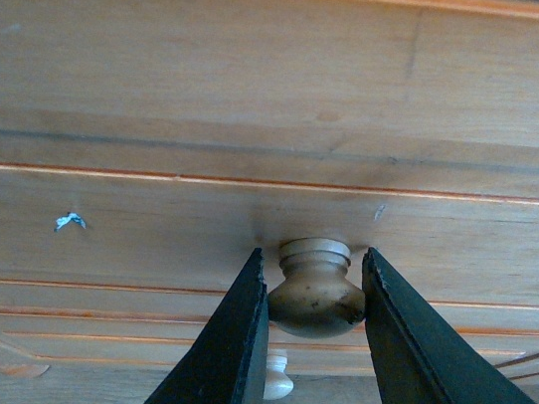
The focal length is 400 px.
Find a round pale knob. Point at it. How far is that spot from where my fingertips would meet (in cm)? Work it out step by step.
Where the fingertips would meet: pixel (303, 258), depth ≈ 10.0 cm
Round pale knob: pixel (316, 290), depth ≈ 8.5 cm
Ahead = object depth - fingertip depth = 8.5 - 10.0 = -1.5 cm
Right of the fingertips ≈ 0.2 cm
Down from the fingertips ≈ 0.3 cm
Distance = sqrt(ahead^2 + right^2 + down^2) = sqrt((-1.5)^2 + 0.2^2 + 0.3^2) = 1.5 cm
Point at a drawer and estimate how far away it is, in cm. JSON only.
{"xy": [153, 125], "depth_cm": 6.3}
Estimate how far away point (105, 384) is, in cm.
37.6
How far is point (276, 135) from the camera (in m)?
0.06
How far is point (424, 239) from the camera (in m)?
0.09
